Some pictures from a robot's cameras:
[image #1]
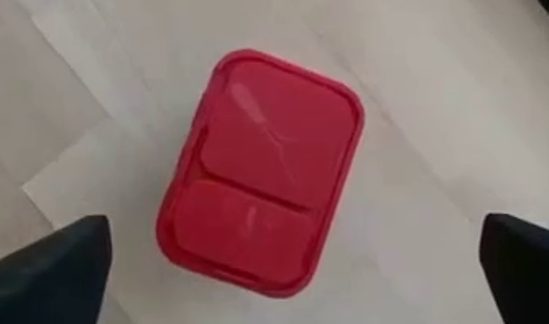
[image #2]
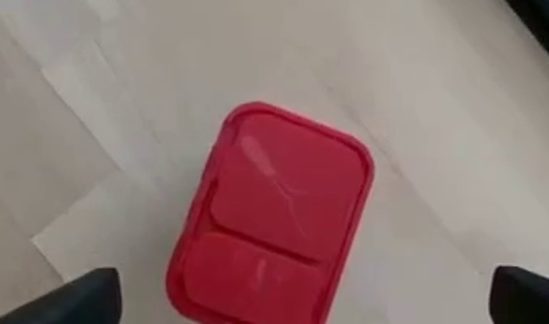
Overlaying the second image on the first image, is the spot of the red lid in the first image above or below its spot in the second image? above
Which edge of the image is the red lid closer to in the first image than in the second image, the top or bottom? top
